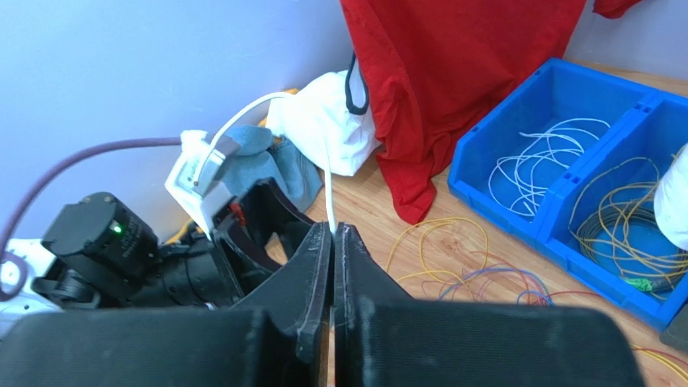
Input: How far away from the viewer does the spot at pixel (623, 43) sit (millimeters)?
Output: About 686 millimeters.
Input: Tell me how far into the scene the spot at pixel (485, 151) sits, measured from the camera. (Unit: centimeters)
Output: It's 63.1 centimeters away.
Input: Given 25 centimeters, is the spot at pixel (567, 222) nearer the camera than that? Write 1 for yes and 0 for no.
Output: 0
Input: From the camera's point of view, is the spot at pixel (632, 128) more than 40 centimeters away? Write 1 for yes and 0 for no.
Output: 1
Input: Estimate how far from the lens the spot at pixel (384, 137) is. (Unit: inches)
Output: Roughly 24.1 inches from the viewpoint.
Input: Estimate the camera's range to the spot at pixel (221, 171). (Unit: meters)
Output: It's about 0.320 meters away.
